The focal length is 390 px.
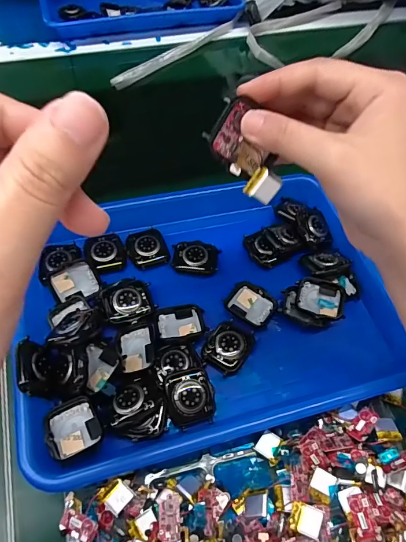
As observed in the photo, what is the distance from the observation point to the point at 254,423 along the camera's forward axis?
305 mm

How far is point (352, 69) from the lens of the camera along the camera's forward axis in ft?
0.682

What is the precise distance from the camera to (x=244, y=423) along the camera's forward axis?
0.304m

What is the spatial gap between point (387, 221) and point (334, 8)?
26.91 inches

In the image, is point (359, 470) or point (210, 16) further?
point (210, 16)

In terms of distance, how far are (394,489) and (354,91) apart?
277mm

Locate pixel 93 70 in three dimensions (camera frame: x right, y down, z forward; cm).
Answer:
(-16.9, -31.0, 63.8)

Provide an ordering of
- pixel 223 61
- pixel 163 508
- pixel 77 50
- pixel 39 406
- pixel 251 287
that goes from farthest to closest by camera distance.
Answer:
1. pixel 223 61
2. pixel 77 50
3. pixel 251 287
4. pixel 39 406
5. pixel 163 508

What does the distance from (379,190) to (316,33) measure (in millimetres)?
615

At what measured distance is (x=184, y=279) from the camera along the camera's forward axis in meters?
0.368

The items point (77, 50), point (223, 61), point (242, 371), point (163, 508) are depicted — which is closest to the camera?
point (163, 508)

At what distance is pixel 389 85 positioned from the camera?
20.4 cm

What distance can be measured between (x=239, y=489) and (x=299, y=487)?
0.150 ft

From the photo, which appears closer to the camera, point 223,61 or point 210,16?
point 210,16

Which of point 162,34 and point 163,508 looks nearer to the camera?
point 163,508

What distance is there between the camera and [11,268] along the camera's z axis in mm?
98

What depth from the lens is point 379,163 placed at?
0.654ft

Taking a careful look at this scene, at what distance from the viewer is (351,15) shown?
695 millimetres

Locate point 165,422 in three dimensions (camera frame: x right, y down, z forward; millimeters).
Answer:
(-29, 118, 293)

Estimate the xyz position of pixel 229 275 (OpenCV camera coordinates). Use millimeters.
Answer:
(26, 5, 375)

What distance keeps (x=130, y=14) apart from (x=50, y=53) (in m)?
0.147

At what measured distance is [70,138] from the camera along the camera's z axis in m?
0.107

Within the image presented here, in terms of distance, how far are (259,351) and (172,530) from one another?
0.491 ft
